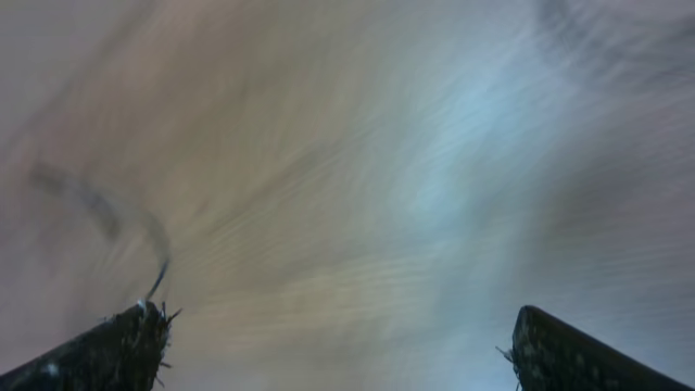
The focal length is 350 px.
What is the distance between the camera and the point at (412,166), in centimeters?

~30 cm.

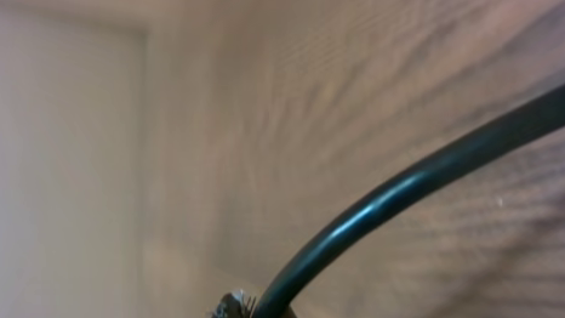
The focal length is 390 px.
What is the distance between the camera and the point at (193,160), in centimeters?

~42 cm.

